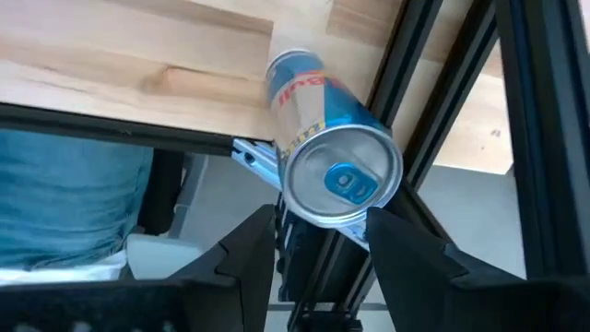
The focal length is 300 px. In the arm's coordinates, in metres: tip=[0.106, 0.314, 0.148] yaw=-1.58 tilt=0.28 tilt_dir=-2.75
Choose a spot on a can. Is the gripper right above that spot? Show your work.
Can: at (338, 156)
Spot straight below the gripper: (319, 179)
Error right in the picture ≈ 0.008 m
Error up in the picture ≈ 0.010 m
Picture right, in the arm's axes = (cos(yaw), sin(yaw)) = (cos(-1.58), sin(-1.58)) = (-0.009, -1.000)
Picture up, in the arm's axes = (-sin(yaw), cos(yaw)) = (1.000, -0.009)
Move = error right × picture right + error up × picture up = 0.008 × (-0.009, -1.000) + 0.010 × (1.000, -0.009) = (0.010, -0.008) m
Goal = tip + move = (0.106, 0.314) + (0.010, -0.008) = (0.116, 0.306) m
Length of the move = √(0.010² + (-0.008)²) = 0.013 m
Lined up (within 0.02 m)? 0.013 < 0.02, so yes
